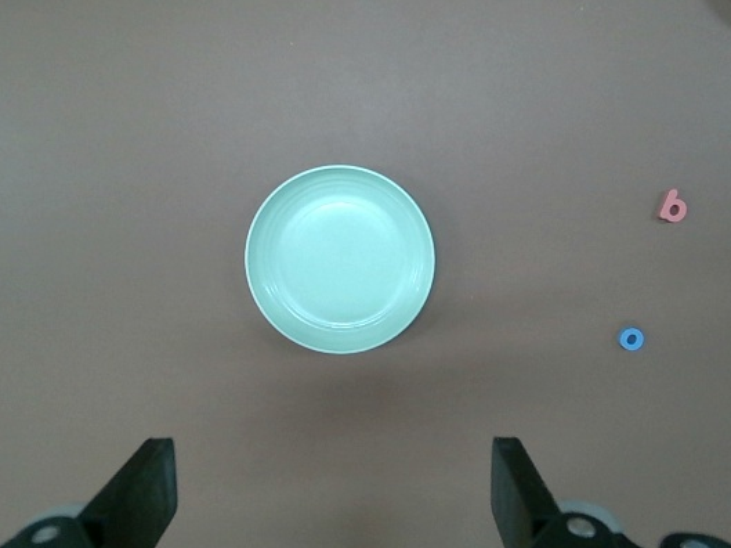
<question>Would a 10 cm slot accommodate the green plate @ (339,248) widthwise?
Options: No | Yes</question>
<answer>No</answer>
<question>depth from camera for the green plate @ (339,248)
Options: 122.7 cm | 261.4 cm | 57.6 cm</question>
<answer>57.6 cm</answer>
